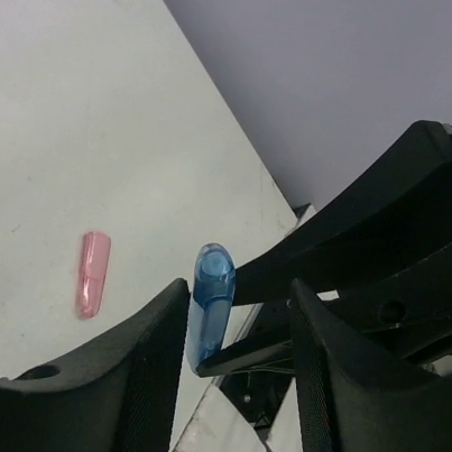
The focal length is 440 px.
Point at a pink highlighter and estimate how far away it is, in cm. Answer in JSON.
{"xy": [98, 243], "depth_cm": 44.5}
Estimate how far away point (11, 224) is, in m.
0.391
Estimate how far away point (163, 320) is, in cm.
11.3
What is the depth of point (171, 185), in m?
0.556
